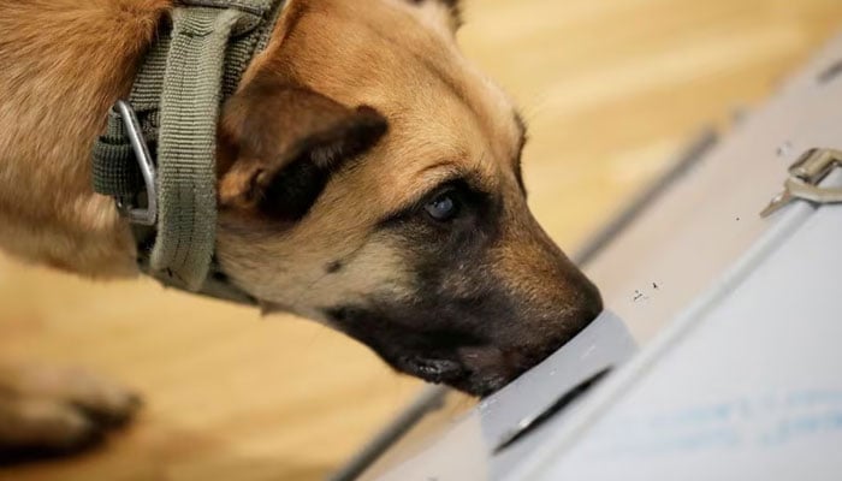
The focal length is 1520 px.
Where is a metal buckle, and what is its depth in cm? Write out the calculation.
Pixel: (144, 166)
Endpoints: (128, 102), (146, 225)
Span in pixels = √((146 − 128)² + (225 − 102)²) = 124 px
True span ≈ 5.2 cm
Depth = focal length × true span ÷ span in pixels = 1520 × 5.2 ÷ 124 = 63.7 cm
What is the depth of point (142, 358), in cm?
92.9
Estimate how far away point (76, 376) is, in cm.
89.0
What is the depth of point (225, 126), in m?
0.633
